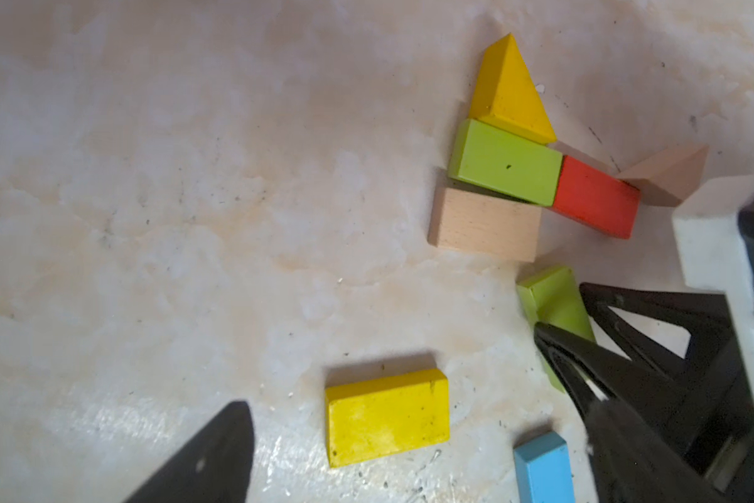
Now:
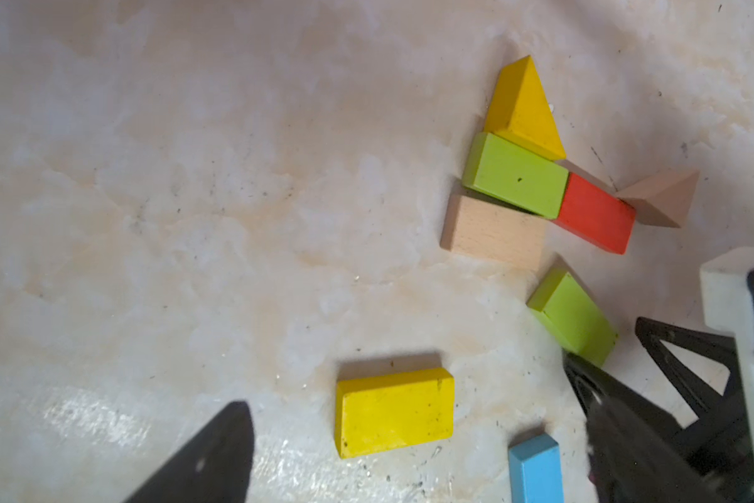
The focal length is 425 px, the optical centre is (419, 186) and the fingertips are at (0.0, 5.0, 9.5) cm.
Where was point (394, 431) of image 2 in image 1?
[386, 438]
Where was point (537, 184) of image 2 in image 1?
[528, 171]
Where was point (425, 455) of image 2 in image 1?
[423, 459]
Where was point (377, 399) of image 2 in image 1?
[365, 405]
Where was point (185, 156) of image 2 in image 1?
[150, 165]
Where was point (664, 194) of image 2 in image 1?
[670, 172]
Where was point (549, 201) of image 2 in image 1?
[542, 188]
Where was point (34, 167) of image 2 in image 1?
out of view
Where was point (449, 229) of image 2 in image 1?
[435, 224]
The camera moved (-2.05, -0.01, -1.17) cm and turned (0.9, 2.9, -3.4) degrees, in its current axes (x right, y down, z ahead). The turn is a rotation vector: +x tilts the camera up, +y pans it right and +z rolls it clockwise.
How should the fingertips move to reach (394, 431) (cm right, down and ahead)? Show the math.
In image 1: (386, 438)
Lens distortion: small
With the camera's turn undone = (386, 438) rotated by (-0.9, -2.9, 3.4) degrees = (348, 446)
Shift in x = 348 − 394 = -46 px
Pixels from centre = 348 − 419 = -71 px
Depth = (focal length × move right − pixels from centre × move ahead) ÷ shift = (425 × (-2.05) − (-71) × (-1.17)) ÷ (-46) = (-871.25 − 83.07) ÷ (-46) = -954.32 ÷ (-46) = 20.7 cm
Right of the camera ≈ -1.3 cm
Down from the camera ≈ 11.2 cm
Offset = (right, down, depth) − fingertips = (-1.3, 11.2, 20.7) − (0.0, 5.0, 9.5) = (-1.3, 6.2, 11.2) cm
Between the fingers? no
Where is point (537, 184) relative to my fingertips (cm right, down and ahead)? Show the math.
In image 1: (528, 171)
Lens distortion: small
With the camera's turn undone = (528, 171) rotated by (-0.9, -2.9, 3.4) degrees = (506, 184)
Shift in x = 506 − 537 = -31 px
Pixels from centre = 506 − 419 = 87 px
Depth = (focal length × move right − pixels from centre × move ahead) ÷ shift = (425 × (-2.05) − 87 × (-1.17)) ÷ (-31) = (-871.25 − (-101.79)) ÷ (-31) = -769.46 ÷ (-31) = 24.8 cm
Right of the camera = (x − centre x) × depth ÷ focal length = (537 − 419) × 24.8 ÷ 425 = 6.9 cm
Down from the camera = (y − centre y) × depth ÷ focal length = (184 − 186) × 24.8 ÷ 425 = -0.1 cm
Offset = (right, down, depth) − fingertips = (6.9, -0.1, 24.8) − (0.0, 5.0, 9.5) = (6.9, -5.1, 15.3) cm
Between the fingers? no
